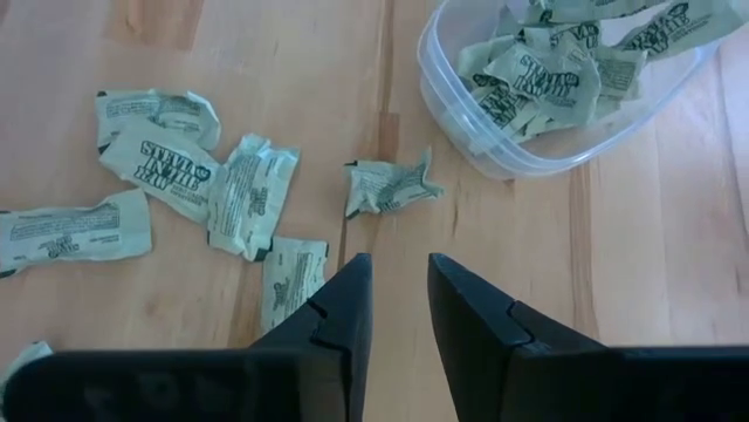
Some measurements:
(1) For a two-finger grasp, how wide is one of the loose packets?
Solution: 3.1 centimeters
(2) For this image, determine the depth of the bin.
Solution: 15.9 centimeters
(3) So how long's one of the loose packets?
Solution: 5.5 centimeters
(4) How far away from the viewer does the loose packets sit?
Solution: 17.1 centimeters
